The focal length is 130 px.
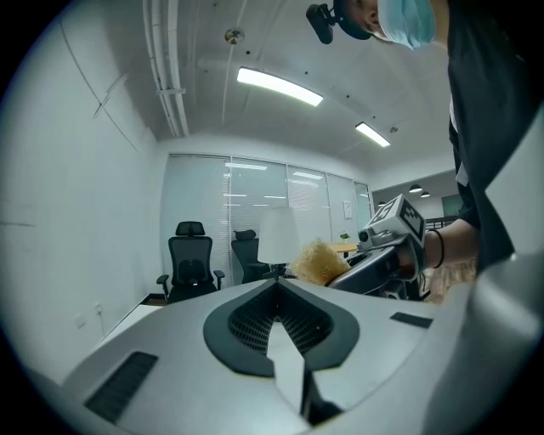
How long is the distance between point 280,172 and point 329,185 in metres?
1.333

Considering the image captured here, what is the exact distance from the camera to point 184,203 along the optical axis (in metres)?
1.797

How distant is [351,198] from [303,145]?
76.32 inches

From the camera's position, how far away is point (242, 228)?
210.1 centimetres

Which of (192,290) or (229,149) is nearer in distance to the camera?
(192,290)

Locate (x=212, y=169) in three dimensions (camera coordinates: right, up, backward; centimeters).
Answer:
(-105.7, 81.5, -201.1)

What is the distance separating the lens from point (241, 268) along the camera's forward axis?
2032mm

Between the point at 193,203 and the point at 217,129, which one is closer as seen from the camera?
the point at 193,203

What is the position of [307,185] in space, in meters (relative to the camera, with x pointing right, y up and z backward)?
(0.732, 0.680, -2.701)

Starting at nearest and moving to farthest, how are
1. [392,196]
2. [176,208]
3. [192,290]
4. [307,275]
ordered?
[307,275] < [192,290] < [176,208] < [392,196]

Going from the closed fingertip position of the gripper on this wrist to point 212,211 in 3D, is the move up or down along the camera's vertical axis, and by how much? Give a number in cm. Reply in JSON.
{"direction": "up", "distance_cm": 14.5}

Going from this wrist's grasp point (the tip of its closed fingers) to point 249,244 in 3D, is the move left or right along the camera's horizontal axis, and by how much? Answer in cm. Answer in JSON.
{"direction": "left", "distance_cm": 35.5}

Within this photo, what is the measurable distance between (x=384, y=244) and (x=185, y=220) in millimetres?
2245

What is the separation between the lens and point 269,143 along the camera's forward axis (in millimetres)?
2465

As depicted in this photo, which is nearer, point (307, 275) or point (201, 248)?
point (307, 275)

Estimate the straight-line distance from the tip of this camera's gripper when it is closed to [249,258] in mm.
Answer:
1616

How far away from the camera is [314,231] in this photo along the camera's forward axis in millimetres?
2636

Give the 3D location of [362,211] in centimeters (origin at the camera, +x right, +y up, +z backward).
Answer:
(267.9, 14.5, -342.2)

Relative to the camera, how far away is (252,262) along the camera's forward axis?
5.279 ft

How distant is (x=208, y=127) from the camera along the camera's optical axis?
2020 mm

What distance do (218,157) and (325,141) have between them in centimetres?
284.1

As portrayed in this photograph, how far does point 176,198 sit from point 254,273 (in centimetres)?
169.6

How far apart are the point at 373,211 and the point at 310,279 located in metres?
4.820

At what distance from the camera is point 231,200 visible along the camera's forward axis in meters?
2.082

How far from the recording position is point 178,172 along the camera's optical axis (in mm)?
1795

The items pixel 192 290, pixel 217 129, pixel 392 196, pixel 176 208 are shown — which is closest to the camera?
pixel 192 290

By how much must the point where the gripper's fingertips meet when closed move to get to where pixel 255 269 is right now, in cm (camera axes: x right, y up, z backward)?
(-19.4, -49.1, -114.3)
